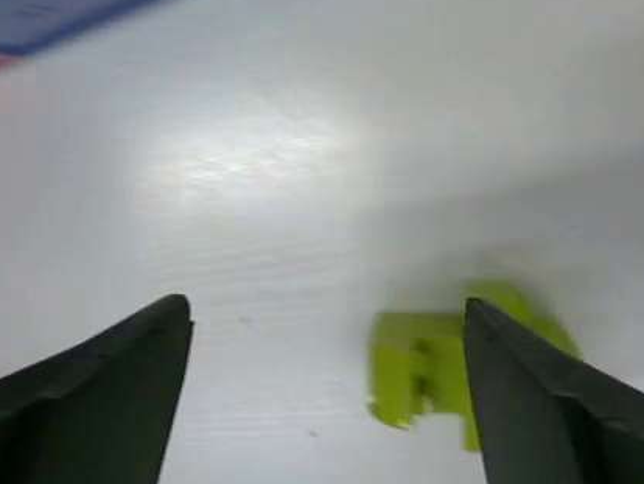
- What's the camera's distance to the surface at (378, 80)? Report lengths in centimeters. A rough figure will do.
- 25 cm.
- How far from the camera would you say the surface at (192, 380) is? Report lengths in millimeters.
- Roughly 295 mm.
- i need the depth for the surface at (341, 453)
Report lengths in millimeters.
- Close to 286 mm.
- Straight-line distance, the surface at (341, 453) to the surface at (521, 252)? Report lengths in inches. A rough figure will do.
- About 5 in.
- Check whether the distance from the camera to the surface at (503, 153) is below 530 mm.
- Yes
